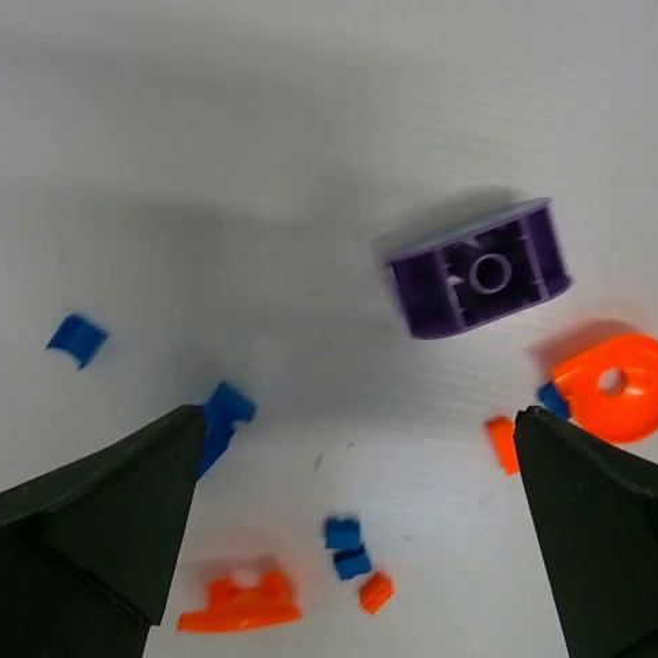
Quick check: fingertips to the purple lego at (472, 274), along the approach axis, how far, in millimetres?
53 millimetres
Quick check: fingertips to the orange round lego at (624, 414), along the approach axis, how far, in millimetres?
45 millimetres
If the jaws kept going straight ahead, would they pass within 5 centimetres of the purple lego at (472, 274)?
Yes
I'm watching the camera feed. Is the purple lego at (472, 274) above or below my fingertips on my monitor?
Above
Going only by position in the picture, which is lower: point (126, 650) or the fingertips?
Point (126, 650)
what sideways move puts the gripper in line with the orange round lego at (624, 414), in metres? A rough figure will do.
Right 0.12 metres
